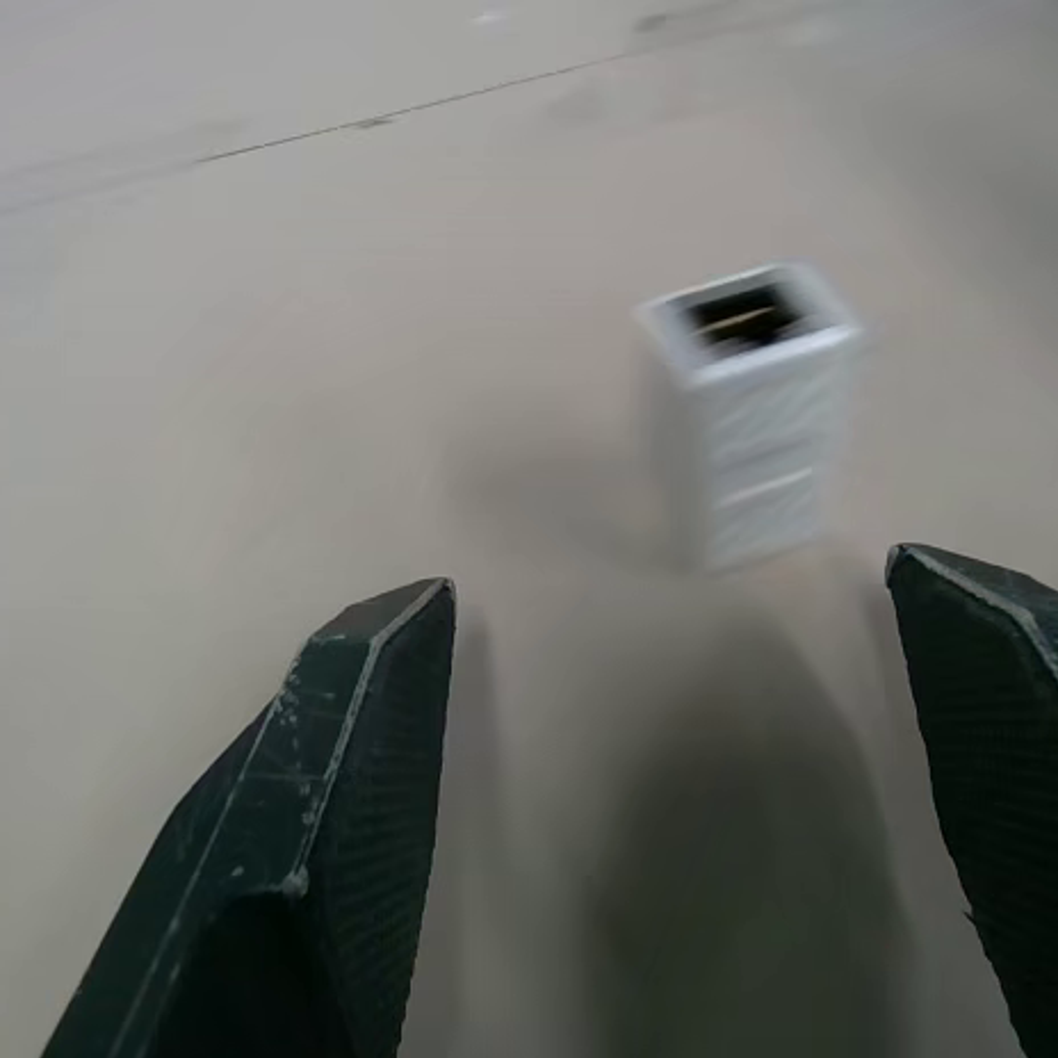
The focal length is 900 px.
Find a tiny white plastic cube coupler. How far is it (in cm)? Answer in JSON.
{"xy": [751, 411], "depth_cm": 9.9}
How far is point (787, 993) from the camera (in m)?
0.082
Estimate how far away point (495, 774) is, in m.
0.100
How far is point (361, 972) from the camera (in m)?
0.065
